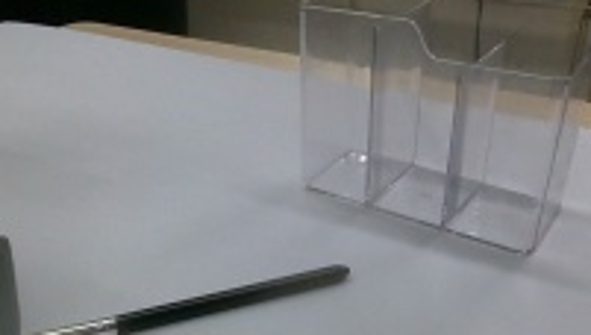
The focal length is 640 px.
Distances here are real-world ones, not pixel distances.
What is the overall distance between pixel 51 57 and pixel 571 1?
3.910 ft

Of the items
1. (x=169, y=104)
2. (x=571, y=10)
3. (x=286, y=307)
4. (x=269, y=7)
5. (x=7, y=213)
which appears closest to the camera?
(x=286, y=307)

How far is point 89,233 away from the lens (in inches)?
12.52

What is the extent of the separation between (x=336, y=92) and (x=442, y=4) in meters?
0.071

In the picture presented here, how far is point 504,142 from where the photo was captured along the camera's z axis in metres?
0.280

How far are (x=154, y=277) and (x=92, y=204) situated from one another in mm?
82

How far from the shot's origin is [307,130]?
0.341 meters

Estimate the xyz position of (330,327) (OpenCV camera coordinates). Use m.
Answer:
(0.014, 0.065, 0.254)

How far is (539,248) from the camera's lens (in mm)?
303

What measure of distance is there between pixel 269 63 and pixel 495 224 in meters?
0.368

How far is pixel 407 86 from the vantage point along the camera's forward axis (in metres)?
0.296

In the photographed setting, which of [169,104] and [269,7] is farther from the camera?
[269,7]

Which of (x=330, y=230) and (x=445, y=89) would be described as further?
(x=330, y=230)

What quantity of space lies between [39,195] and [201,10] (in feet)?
5.281

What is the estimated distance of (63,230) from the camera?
0.322 m

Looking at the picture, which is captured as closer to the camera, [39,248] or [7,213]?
[39,248]

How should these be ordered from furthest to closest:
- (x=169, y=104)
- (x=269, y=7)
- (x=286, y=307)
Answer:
(x=269, y=7) → (x=169, y=104) → (x=286, y=307)

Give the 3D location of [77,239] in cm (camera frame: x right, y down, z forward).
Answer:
(-10.9, 3.6, 31.4)

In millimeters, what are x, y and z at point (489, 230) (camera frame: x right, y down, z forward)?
(90, 30, 301)

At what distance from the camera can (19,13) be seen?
1234mm

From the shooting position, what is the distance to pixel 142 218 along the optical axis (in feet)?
1.085

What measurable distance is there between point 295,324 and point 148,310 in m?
0.060

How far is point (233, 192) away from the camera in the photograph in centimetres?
35.5
